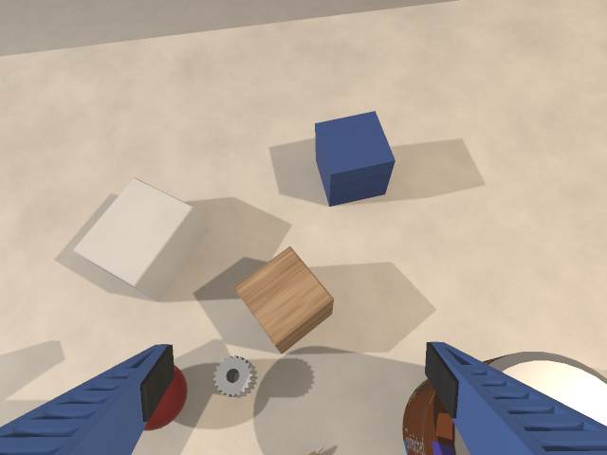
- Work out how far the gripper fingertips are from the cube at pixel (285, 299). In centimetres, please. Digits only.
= 9.1
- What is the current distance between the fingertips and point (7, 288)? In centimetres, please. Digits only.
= 27.1
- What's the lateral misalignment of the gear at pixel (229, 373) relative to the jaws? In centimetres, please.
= left 4.5
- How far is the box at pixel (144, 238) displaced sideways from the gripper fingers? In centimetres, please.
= left 10.5
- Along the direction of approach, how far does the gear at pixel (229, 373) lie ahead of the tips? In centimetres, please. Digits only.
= 9.2
